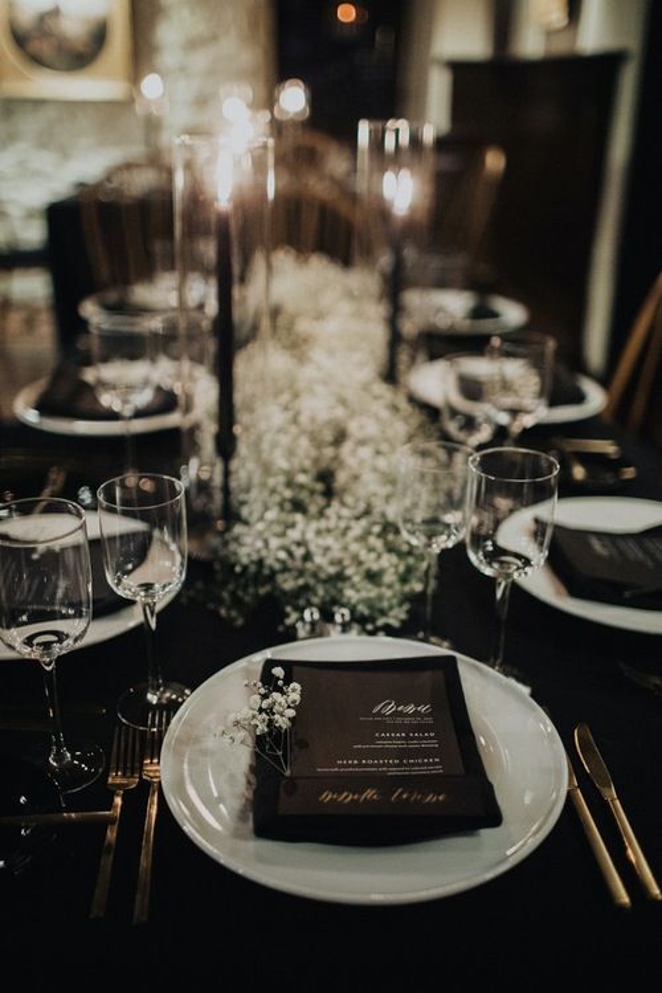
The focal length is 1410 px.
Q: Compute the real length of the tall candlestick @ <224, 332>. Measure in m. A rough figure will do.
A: 0.33 m
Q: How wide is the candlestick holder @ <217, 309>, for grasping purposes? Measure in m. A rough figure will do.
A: 0.09 m
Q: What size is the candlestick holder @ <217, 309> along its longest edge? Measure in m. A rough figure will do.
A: 0.42 m
